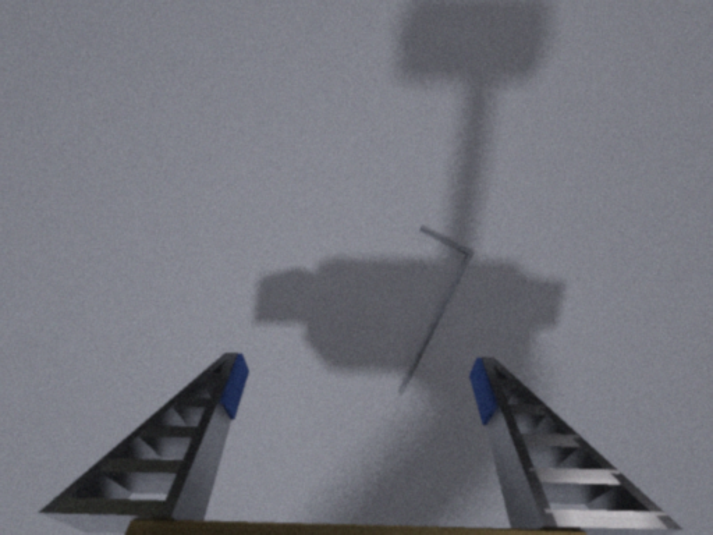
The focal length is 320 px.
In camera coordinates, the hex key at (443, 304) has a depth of 6.5in.
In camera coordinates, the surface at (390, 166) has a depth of 6.5in.
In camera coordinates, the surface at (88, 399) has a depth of 6.7in.
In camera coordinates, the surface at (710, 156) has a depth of 6.4in.
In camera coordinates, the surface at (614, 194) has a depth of 6.5in.
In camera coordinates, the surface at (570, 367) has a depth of 6.6in.
